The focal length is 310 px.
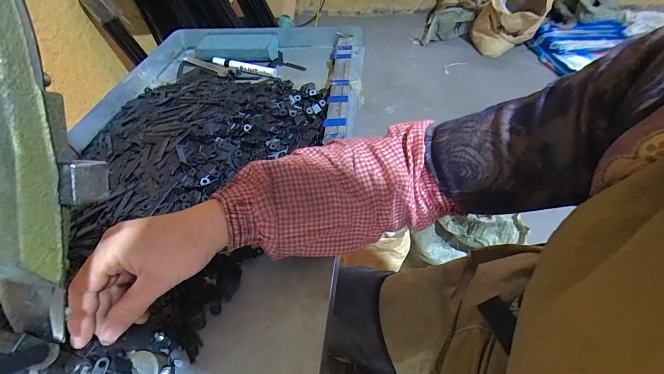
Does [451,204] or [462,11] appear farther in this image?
[462,11]

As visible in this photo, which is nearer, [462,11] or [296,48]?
[296,48]

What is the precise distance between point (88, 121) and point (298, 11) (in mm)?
2308

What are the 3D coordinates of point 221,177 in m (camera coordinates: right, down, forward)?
(-0.141, -0.012, 0.393)

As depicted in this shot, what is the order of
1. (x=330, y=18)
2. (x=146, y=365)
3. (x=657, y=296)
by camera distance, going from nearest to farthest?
(x=657, y=296), (x=146, y=365), (x=330, y=18)

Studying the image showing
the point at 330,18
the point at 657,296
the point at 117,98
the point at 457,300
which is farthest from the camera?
the point at 330,18

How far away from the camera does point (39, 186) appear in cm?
14.0

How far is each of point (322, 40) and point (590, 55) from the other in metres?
2.226

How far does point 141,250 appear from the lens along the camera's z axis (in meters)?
0.232

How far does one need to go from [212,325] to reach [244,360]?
0.049m

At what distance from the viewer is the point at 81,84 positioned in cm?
121.7

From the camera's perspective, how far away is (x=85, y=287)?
22.9cm

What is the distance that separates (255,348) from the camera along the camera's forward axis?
0.275 metres

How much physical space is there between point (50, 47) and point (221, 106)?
115.0cm

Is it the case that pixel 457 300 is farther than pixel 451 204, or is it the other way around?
pixel 457 300

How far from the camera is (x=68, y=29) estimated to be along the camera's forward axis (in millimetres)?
1136

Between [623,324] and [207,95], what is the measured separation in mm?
571

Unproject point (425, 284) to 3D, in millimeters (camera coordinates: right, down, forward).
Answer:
(144, 151, 471)

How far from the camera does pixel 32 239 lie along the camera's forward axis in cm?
14.5

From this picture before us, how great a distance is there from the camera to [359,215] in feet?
0.993

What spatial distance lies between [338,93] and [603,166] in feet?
1.163

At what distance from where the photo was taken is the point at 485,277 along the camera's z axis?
1.481 feet

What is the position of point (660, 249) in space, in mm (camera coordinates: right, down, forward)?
(164, 31, 153)
